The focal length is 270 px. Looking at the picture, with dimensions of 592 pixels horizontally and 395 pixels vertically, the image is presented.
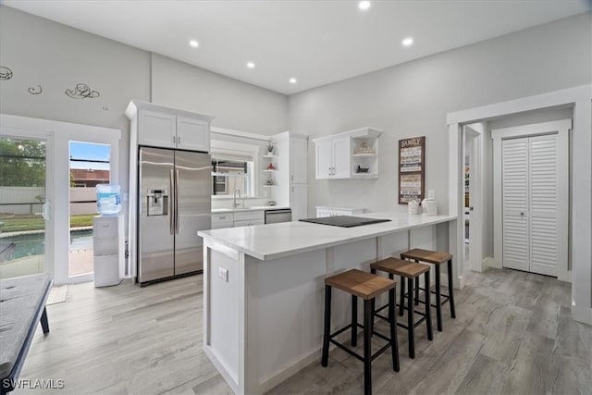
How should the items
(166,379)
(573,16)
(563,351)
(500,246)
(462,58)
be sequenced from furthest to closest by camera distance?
(500,246)
(462,58)
(573,16)
(563,351)
(166,379)

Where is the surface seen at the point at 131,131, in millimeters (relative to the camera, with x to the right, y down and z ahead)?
(-2338, -935, 3871)

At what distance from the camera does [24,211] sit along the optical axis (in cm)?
333

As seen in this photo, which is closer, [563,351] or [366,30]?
[563,351]

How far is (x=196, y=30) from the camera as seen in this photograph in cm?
345

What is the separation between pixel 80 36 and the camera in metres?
3.55

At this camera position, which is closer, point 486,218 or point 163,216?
point 163,216

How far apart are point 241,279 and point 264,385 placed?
71cm

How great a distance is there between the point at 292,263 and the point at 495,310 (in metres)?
2.48

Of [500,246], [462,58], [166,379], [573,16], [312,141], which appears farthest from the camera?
[312,141]

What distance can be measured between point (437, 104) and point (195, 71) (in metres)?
3.78

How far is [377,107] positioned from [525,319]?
331cm

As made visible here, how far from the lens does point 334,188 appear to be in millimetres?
5066

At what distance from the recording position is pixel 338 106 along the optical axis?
4969mm

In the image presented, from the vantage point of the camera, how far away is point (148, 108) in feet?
11.8

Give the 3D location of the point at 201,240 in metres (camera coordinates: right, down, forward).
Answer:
(-1.40, 0.64, 4.02)

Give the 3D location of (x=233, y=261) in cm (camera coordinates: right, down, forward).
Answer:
(-40, 41, 173)

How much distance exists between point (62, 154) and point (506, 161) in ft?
20.7

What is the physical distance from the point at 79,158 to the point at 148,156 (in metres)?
0.98

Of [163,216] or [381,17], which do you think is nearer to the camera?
[381,17]

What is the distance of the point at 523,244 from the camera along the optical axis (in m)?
4.12

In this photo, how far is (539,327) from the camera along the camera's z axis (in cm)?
251

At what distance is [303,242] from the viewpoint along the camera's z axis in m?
1.73
